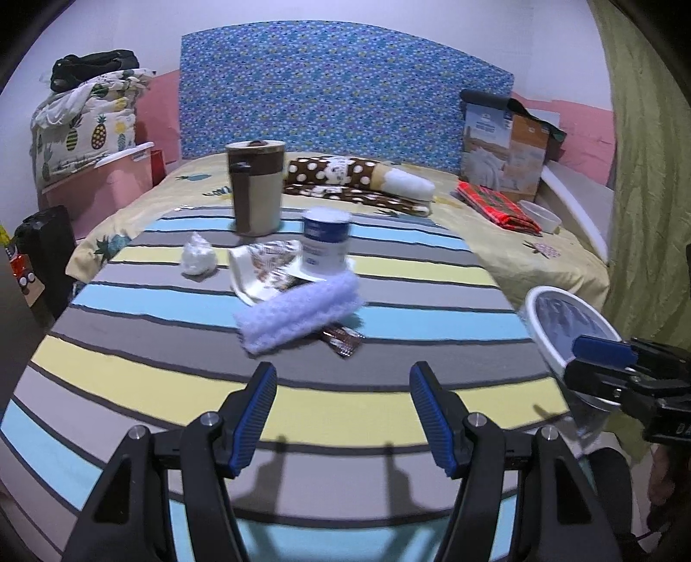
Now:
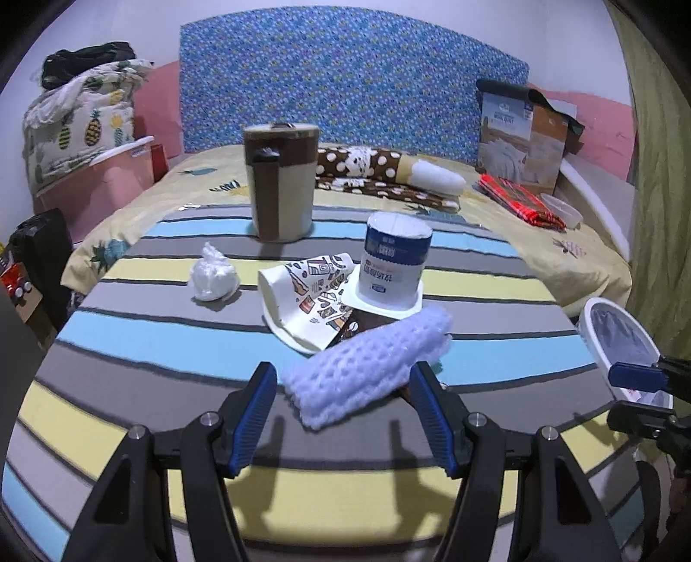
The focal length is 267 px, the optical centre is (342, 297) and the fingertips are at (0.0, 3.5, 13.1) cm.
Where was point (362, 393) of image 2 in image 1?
[287, 329]
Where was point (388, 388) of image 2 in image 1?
[307, 328]
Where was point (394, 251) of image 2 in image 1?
[318, 233]
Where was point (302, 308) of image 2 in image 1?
[259, 279]
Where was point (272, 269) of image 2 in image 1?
[237, 249]
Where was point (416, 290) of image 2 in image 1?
[341, 263]
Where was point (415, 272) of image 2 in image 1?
[336, 248]
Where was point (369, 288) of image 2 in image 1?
[305, 262]
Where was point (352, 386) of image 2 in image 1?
[278, 321]
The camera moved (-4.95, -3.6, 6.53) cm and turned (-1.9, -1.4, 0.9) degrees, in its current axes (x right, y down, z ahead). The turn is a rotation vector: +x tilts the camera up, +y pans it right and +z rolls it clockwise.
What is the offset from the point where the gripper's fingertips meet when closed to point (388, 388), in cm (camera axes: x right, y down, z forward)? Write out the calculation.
Same point in image 1: (307, 328)
Lens distortion: small
Without the rotation = (307, 328) rotated by (1.9, 1.4, -0.9) degrees = (314, 319)
Disparity in x = 314 − 388 = -74 px
Pixels from centre = 314 − 342 = -28 px
Depth = (focal length × move right − pixels from centre × move ahead) ÷ disparity = (267 × (-4.95) − (-28) × 6.53) ÷ (-74) = (-1321.65 − (-182.84)) ÷ (-74) = -1138.81 ÷ (-74) = 15.4 cm
Right of the camera ≈ 2.8 cm
Down from the camera ≈ 5.5 cm
Offset = (right, down, depth) − fingertips = (2.8, 5.5, 15.4) − (0.0, 3.5, 13.1) = (2.8, 2.0, 2.3) cm
Would the fingertips close on that exact spot? no
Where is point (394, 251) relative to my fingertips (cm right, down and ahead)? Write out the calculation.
Same point in image 1: (318, 233)
Lens distortion: small
Without the rotation = (318, 233) rotated by (1.9, 1.4, -0.9) degrees = (323, 224)
Disparity in x = 323 − 394 = -71 px
Pixels from centre = 323 − 342 = -19 px
Depth = (focal length × move right − pixels from centre × move ahead) ÷ disparity = (267 × (-4.95) − (-19) × 6.53) ÷ (-71) = (-1321.65 − (-124.07)) ÷ (-71) = -1197.58 ÷ (-71) = 16.9 cm
Right of the camera = (x − centre x) × depth ÷ focal length = (394 − 342) × 16.9 ÷ 267 = 3.3 cm
Down from the camera = (y − centre y) × depth ÷ focal length = (251 − 297) × 16.9 ÷ 267 = -2.9 cm
Offset = (right, down, depth) − fingertips = (3.3, -2.9, 16.9) − (0.0, 3.5, 13.1) = (3.3, -6.4, 3.8) cm
Would the fingertips close on that exact spot? no
